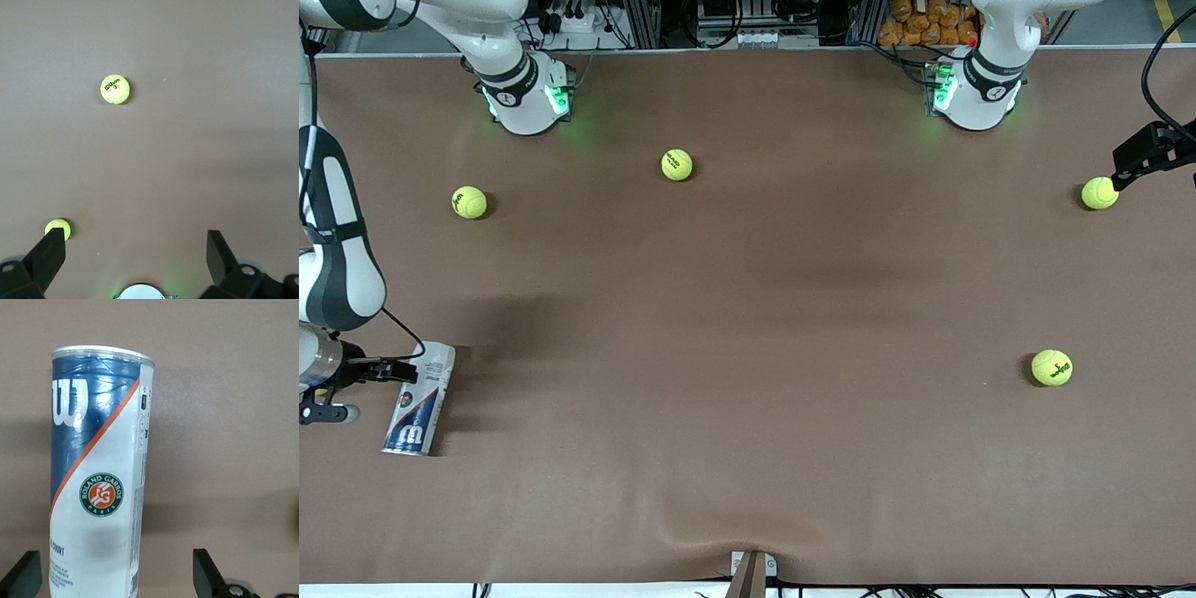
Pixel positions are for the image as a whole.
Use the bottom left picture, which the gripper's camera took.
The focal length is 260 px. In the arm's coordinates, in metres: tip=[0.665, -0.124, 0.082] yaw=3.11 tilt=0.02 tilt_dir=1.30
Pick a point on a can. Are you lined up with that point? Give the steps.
Can: pixel (99, 487)
Spot straight below the gripper: (118, 540)
Gap right in the image ≈ -0.011 m
Gap up in the image ≈ 0.041 m
Image right, in the arm's axes = (cos(yaw), sin(yaw)) = (cos(3.11), sin(3.11)) = (-1.000, 0.032)
Image up, in the arm's axes = (-sin(yaw), cos(yaw)) = (-0.032, -1.000)
Move = gap right × image right + gap up × image up = -0.011 × (-1.000, 0.032) + 0.041 × (-0.032, -1.000) = (0.010, -0.041) m
Goal = tip + move = (0.665, -0.124) + (0.010, -0.041) = (0.675, -0.165) m
Length of the move = √(0.010² + (-0.041)²) = 0.042 m
Lined up (within 0.02 m)? 0.042 ≥ 0.02, so no
